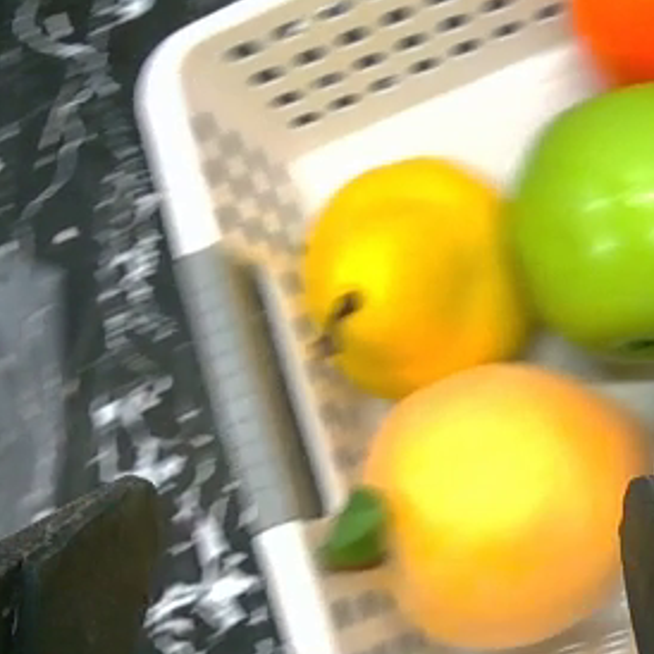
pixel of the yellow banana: not visible
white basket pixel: (249, 404)
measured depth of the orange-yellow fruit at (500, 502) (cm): 23.1
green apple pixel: (648, 218)
